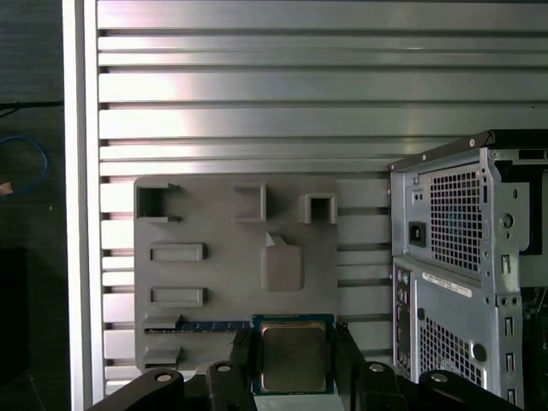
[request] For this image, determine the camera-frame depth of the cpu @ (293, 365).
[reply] 149 millimeters
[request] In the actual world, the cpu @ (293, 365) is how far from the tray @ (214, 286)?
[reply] 226 millimeters
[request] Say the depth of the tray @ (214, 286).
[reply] 362 millimeters
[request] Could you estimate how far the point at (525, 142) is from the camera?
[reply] 208 millimeters
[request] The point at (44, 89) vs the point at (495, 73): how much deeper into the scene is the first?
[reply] 810 millimeters
